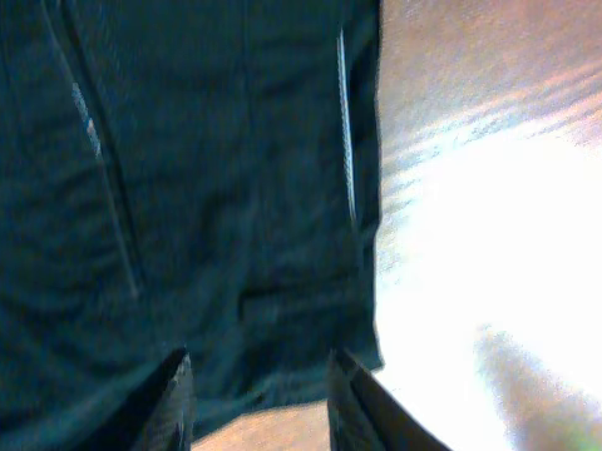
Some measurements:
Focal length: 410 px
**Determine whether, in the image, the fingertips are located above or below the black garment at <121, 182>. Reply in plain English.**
In the image, the fingertips are below the black garment at <121, 182>.

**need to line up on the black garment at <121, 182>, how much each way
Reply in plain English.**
The offset is 6.6 centimetres to the left and 0.7 centimetres up.

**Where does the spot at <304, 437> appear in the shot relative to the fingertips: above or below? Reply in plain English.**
The spot at <304, 437> appears below the fingertips in the shot.

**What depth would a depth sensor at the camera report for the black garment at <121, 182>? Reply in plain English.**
About 19.1 centimetres.

